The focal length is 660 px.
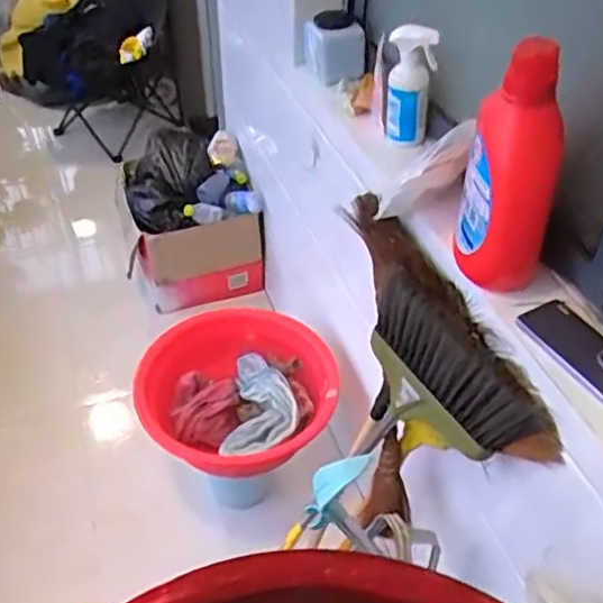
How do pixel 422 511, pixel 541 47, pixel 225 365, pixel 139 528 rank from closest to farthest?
pixel 541 47, pixel 422 511, pixel 225 365, pixel 139 528

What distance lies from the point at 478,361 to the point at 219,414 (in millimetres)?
761

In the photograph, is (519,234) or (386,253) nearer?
(519,234)

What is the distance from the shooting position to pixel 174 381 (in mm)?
1584

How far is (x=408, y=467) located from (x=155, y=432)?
576 mm

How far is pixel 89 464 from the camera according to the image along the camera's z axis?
7.958 feet

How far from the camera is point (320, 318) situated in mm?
2517

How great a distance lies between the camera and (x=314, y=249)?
7.800 feet

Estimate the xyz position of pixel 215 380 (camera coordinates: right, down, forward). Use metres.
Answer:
(-0.209, 0.190, 1.603)

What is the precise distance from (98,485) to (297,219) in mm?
1206

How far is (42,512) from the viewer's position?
7.757 ft

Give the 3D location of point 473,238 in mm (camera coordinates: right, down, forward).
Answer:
(238, -87, 925)

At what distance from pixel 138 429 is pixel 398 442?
4.792 feet

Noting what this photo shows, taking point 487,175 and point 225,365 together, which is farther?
point 225,365

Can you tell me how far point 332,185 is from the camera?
7.131 feet

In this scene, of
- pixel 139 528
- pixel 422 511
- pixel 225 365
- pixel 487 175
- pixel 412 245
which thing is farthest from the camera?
pixel 139 528

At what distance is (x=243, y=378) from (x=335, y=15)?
2.726 feet

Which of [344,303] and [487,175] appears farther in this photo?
[344,303]

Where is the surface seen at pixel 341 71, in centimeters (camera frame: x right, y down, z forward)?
(8.7, -49.5, 142.8)

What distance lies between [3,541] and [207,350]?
1.27 meters

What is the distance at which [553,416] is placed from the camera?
2.751ft

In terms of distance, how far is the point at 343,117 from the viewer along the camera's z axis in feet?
4.37

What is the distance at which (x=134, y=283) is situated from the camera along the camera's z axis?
2228mm
